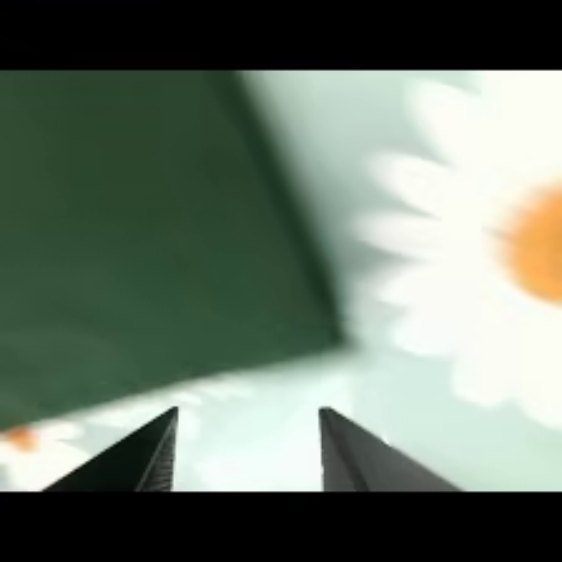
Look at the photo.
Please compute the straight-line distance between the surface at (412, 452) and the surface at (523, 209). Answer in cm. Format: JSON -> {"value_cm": 10.3}
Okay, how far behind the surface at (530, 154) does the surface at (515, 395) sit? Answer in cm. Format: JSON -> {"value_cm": 3.4}
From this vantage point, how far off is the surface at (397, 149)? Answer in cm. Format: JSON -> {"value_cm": 16.7}
